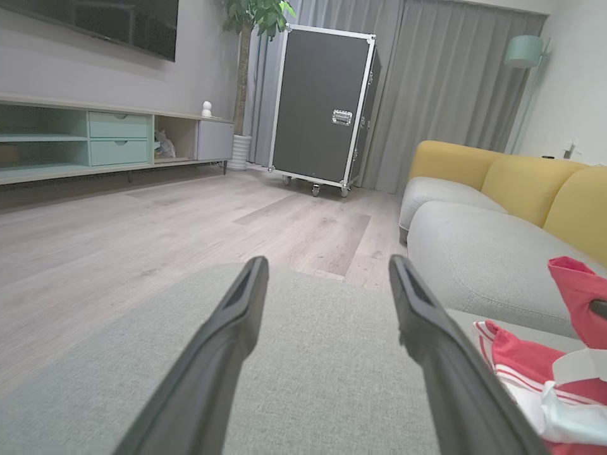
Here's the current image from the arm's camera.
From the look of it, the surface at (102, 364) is 27 cm from the camera.
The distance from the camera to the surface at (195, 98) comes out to 287 cm.
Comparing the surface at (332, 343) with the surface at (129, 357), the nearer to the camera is the surface at (129, 357).
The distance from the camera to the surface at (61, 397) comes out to 23 cm.
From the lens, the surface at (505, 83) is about 306 cm away.
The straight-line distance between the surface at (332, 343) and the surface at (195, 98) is 302 cm.
